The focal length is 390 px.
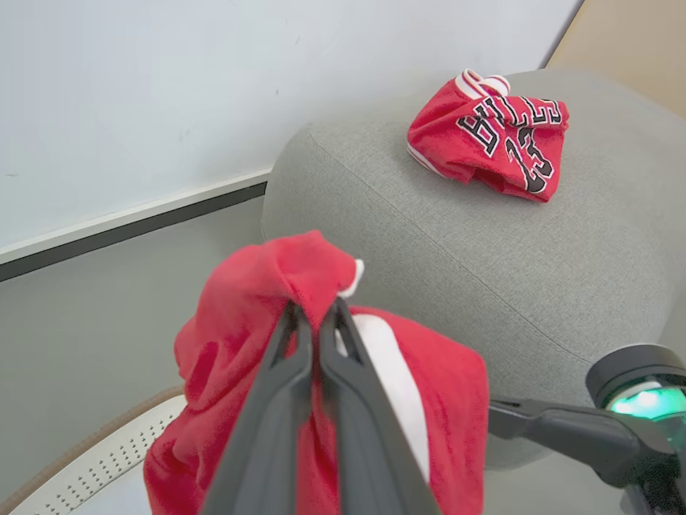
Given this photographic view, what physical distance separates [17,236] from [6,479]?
1.219 feet

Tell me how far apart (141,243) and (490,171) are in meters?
0.645

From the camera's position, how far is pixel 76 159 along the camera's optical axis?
1.919 ft

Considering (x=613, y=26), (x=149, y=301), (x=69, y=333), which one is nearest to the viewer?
(x=69, y=333)

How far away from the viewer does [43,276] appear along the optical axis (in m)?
0.650

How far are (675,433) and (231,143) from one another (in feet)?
2.594

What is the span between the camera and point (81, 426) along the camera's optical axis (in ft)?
1.674

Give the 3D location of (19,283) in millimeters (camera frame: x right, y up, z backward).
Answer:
(-567, -44, -627)

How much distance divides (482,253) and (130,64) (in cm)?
55.8

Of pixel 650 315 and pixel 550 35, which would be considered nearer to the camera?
pixel 650 315

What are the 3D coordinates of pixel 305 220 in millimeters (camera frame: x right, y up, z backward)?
(-57, 55, -588)

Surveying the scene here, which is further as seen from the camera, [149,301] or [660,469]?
[149,301]

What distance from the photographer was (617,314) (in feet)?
1.499

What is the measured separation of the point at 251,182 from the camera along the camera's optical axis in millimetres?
887

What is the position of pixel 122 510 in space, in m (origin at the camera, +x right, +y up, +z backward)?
(-0.261, -0.301, -0.424)

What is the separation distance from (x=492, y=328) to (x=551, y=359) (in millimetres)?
65

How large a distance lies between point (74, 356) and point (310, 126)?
51.6 centimetres

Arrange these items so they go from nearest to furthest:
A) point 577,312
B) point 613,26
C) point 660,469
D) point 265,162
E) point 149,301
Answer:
point 660,469
point 577,312
point 149,301
point 265,162
point 613,26

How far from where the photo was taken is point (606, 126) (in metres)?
0.750

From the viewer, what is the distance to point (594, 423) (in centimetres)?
13.8

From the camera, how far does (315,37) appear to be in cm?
76.4

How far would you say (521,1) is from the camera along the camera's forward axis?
117.1 cm

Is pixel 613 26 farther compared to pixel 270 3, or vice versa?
pixel 613 26
